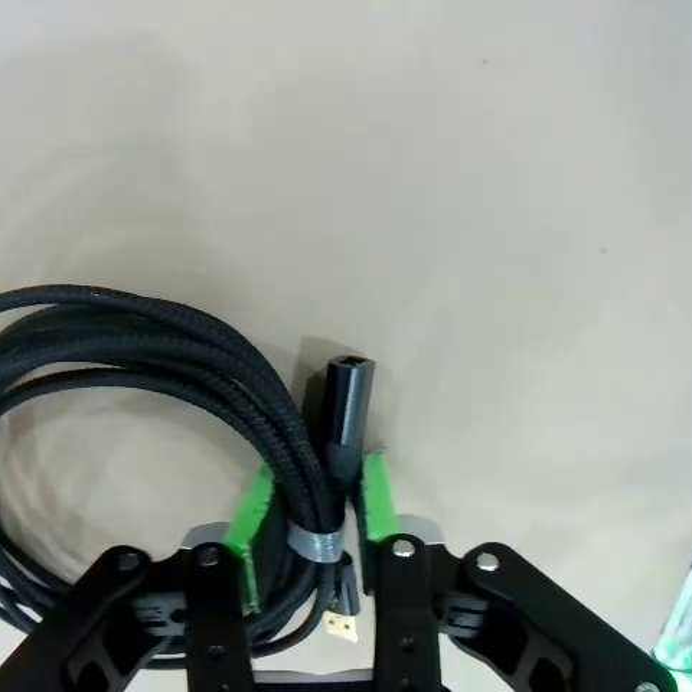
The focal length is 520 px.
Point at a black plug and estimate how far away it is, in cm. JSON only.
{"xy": [346, 398], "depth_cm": 13.5}
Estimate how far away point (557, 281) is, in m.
0.141
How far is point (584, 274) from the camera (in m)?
0.141
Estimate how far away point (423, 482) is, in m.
0.158
